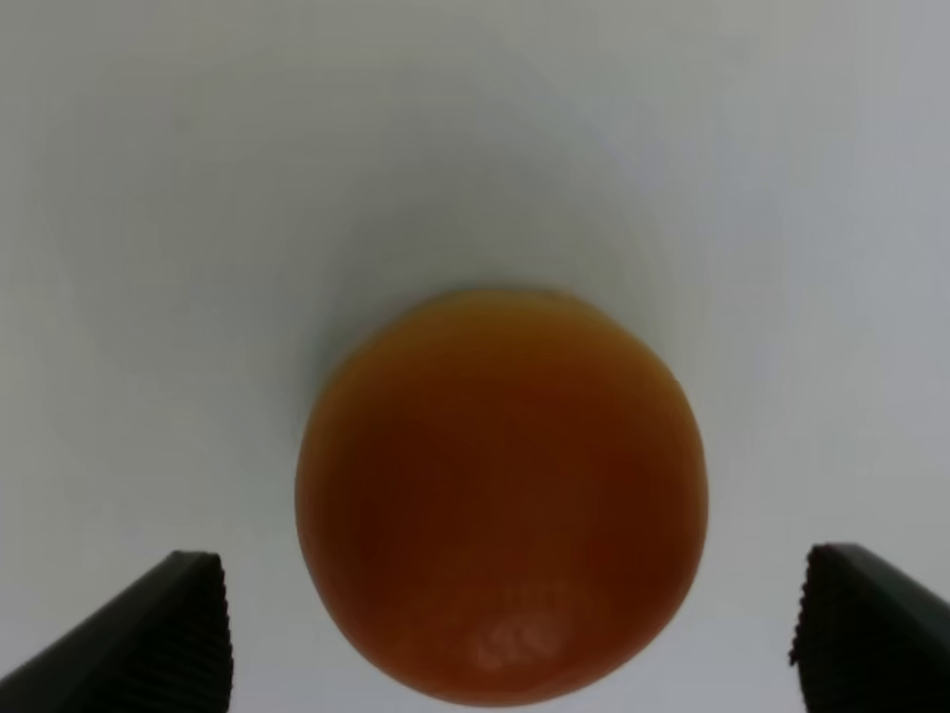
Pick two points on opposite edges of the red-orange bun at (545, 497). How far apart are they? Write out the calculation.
Real size ≈ 6.7 cm
Edge pixels: (296, 497), (707, 497)
Apparent size = 707 - 296 = 411 px
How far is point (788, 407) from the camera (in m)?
0.17
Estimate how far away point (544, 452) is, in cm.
13.3
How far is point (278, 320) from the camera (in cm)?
16.7
